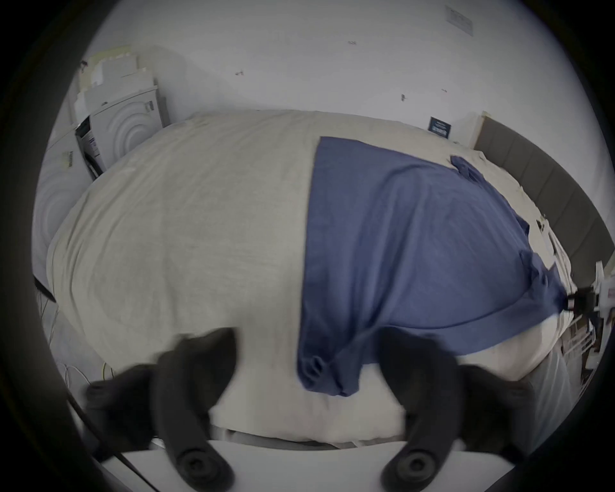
Is the surface at x=264, y=151 nearer the camera than the surface at x=353, y=116 is? Write 1 for yes and 0 for no.
1
What's the camera's distance to the surface at x=377, y=94?
75.7 centimeters
How far back from the surface at x=272, y=271 is the surface at x=419, y=152 along the optical axis?
27.9 centimeters
Give me the direct distance from the surface at x=419, y=152 to the surface at x=377, y=94.
65.7 centimeters
What distance is the surface at x=238, y=198 from the camera at?
24.1 centimeters
From this vantage point, how far off is the surface at x=330, y=328?
14.1 centimeters
